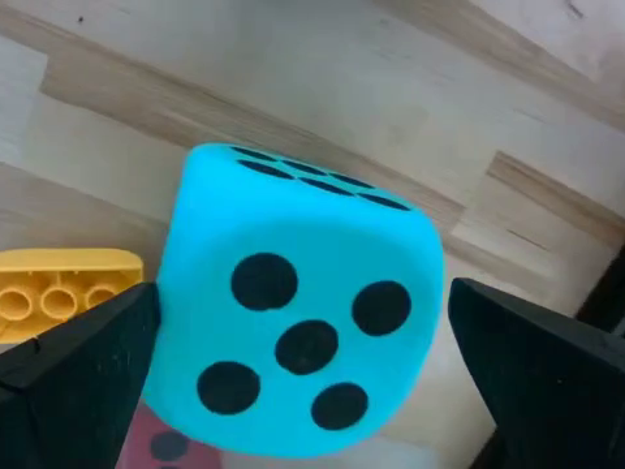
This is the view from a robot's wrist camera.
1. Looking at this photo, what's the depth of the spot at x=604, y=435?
Close to 2.7 in.
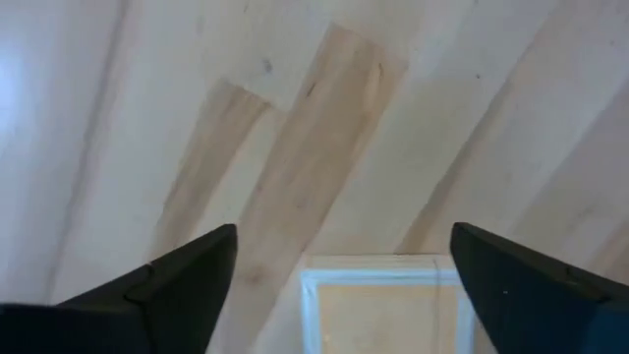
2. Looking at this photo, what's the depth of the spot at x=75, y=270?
Close to 8.4 in.
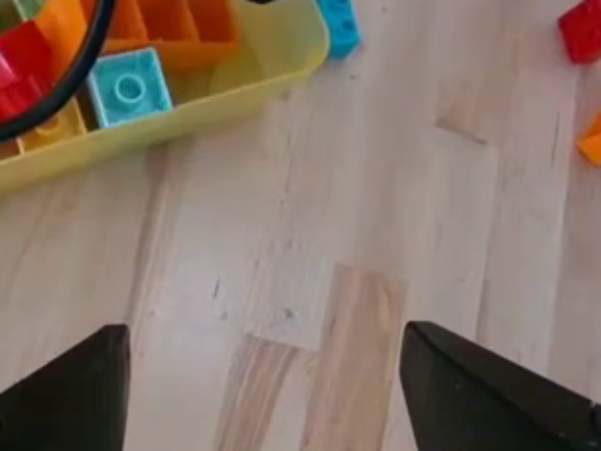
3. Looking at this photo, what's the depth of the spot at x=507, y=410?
Close to 3.1 in.
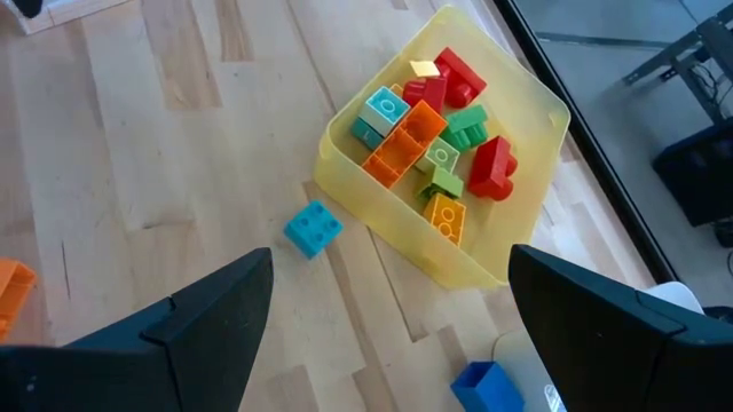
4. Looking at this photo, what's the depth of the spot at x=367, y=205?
Close to 11.8 in.
